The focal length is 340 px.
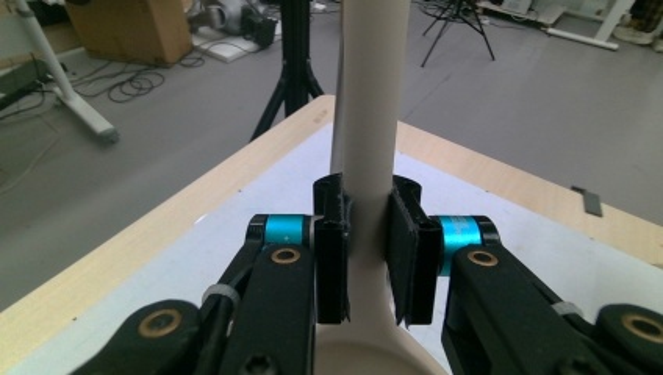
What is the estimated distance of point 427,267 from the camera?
0.078 m

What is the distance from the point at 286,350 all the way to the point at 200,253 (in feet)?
1.093

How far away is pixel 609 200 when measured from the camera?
56.18 inches

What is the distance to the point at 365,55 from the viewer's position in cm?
8.2

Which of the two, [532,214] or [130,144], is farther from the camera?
[130,144]

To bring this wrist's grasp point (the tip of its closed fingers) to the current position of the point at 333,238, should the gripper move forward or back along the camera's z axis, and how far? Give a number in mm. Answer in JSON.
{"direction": "back", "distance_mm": 36}

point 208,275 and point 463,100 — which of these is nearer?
point 208,275

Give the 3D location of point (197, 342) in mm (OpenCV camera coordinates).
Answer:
(-21, 25, 54)

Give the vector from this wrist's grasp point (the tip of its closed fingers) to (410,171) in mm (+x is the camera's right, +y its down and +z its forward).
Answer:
(100, -28, 356)

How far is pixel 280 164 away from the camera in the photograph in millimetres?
458

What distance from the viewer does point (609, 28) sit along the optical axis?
8.373 feet

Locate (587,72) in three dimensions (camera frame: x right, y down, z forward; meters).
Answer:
(1.776, -0.785, 2.319)

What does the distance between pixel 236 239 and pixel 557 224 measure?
387 mm

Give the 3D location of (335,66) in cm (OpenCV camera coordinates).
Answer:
(3.3, -74.9, 211.3)

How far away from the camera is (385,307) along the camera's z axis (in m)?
0.105

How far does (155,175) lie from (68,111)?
66.7 centimetres

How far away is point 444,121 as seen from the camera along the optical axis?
1.764 meters

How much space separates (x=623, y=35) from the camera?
274.2 centimetres

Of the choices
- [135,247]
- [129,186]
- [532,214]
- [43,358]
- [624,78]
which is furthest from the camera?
[624,78]

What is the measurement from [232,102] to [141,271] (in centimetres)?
150.1

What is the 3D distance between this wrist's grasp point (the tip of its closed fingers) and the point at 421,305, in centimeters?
4.0

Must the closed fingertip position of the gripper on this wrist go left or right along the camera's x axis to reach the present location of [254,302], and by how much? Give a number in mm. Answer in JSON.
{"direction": "left", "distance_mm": 24}

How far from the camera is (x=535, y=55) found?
246.8cm

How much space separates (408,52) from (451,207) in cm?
217.9

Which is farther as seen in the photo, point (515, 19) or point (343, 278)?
point (515, 19)

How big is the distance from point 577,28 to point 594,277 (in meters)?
3.369

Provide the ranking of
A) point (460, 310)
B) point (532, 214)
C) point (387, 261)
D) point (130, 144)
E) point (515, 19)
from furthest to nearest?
point (515, 19) > point (130, 144) > point (532, 214) > point (387, 261) > point (460, 310)
